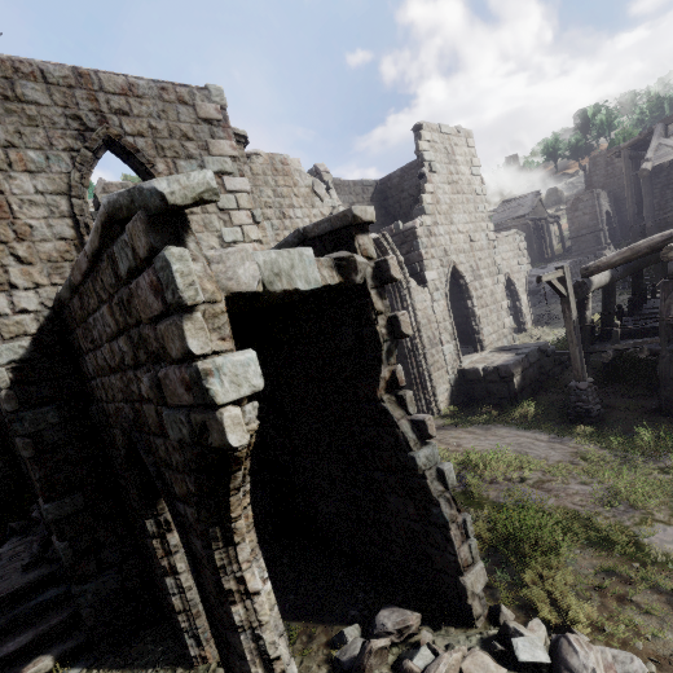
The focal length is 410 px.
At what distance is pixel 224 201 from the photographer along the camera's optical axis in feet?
33.6

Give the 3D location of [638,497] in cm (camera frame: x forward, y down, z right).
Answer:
(824, 334, 625)

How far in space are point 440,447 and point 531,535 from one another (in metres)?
4.93

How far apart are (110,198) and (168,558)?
560cm

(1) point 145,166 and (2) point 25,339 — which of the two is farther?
(1) point 145,166

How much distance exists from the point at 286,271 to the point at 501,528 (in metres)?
6.97

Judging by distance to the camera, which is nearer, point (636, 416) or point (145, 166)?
point (145, 166)

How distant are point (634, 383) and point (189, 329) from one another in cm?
1627

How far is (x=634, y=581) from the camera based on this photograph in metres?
6.41

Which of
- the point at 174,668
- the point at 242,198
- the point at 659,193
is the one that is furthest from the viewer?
the point at 659,193

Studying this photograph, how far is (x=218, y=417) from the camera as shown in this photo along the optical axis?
3285 mm

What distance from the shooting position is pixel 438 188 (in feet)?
56.4

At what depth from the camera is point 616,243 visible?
4349cm

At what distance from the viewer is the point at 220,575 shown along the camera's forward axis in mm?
4239

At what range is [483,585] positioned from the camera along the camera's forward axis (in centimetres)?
625

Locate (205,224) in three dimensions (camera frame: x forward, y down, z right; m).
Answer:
(9.90, -2.57, -3.05)

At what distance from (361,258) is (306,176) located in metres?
7.63

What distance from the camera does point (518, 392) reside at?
1484 cm

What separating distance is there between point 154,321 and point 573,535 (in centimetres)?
836

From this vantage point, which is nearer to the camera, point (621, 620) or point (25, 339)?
point (621, 620)

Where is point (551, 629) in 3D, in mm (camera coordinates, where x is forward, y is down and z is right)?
(5855, 4399, 3233)

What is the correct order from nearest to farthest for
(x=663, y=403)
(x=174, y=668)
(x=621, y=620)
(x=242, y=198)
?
1. (x=621, y=620)
2. (x=174, y=668)
3. (x=242, y=198)
4. (x=663, y=403)

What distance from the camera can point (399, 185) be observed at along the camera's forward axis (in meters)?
22.6
